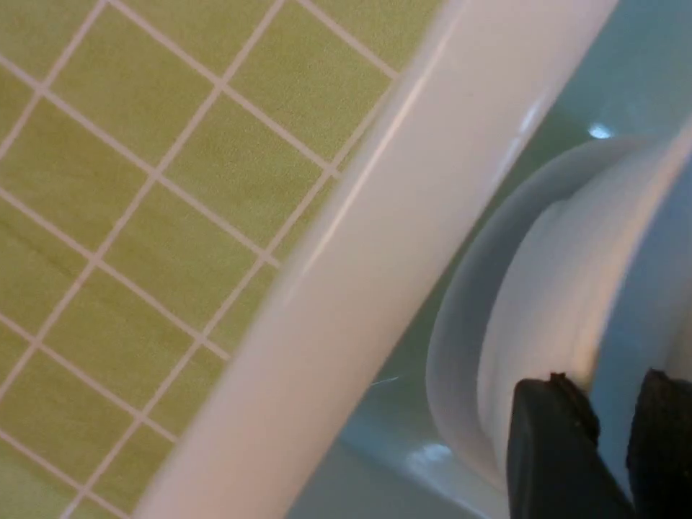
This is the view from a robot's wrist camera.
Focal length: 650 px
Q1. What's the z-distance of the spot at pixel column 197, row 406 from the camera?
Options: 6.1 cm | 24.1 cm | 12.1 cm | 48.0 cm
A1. 24.1 cm

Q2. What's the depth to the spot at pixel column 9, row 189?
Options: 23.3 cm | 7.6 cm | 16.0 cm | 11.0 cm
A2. 23.3 cm

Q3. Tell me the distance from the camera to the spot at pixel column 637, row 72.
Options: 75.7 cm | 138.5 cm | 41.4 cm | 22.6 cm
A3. 22.6 cm

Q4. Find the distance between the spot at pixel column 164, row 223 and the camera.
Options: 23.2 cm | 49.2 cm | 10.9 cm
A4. 23.2 cm

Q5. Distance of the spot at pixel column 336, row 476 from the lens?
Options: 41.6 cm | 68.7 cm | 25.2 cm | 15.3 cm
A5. 25.2 cm

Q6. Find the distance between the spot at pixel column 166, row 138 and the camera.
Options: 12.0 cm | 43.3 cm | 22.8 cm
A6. 22.8 cm

